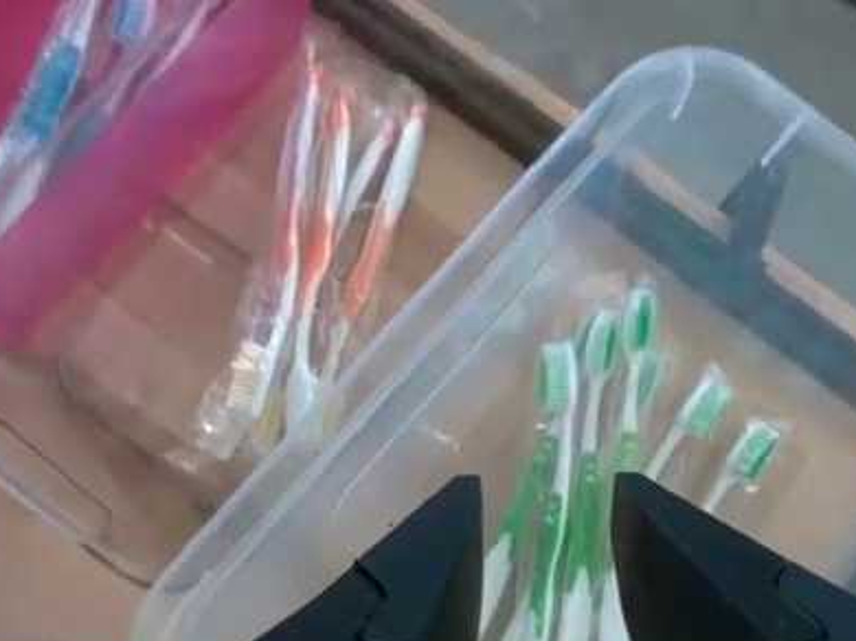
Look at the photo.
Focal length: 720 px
[request] left/right distance from the fingertips to the toothbrush @ 598,350
Measure in centimetres. Answer in JSON. Use signs: + is left.
[reply] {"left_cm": -3.6}
[request] Please report the distance between the lens and the toothbrush @ 598,350. Measure in centimetres. Answer in JSON.
[reply] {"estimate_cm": 32.9}
